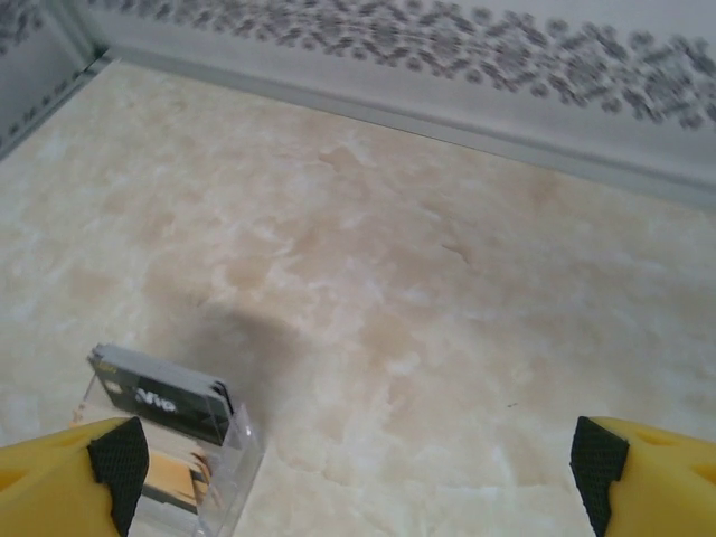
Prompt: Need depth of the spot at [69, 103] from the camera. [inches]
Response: 20.8

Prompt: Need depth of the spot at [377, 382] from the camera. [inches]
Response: 12.4

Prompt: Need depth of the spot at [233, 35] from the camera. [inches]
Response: 19.4

